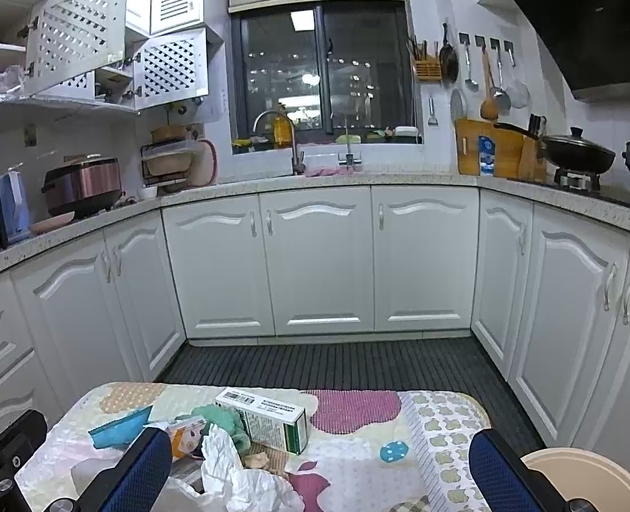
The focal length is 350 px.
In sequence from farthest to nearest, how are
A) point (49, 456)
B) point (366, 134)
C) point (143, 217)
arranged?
point (366, 134) > point (143, 217) > point (49, 456)

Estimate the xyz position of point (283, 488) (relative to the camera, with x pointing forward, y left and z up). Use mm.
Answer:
(256, 28, -197)

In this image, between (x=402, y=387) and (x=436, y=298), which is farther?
(x=436, y=298)

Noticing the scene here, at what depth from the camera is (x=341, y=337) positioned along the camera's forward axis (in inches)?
63.54

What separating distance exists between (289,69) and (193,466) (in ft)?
7.169

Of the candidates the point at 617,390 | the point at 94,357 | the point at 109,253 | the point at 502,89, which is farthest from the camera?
the point at 502,89

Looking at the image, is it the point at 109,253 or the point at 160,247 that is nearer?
the point at 109,253

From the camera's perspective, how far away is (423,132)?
1.875m

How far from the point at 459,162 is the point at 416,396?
144.9 cm

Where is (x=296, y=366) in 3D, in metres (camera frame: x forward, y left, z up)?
(1.451, 0.078, -0.467)

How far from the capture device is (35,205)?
111.8 cm

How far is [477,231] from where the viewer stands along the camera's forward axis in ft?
4.716

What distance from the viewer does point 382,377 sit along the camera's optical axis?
1.322 meters

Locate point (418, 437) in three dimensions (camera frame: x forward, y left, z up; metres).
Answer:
(0.343, -0.117, -0.197)

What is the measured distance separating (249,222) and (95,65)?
3.034ft

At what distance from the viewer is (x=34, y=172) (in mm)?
1123

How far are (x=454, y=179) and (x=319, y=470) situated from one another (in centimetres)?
133.6

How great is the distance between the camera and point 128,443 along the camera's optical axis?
28.8cm

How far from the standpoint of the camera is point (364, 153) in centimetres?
191.0

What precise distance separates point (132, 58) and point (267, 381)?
1.760 metres

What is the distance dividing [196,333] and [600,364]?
5.409 feet

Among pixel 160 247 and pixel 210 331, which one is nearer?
pixel 160 247

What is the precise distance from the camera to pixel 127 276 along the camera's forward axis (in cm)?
119.5
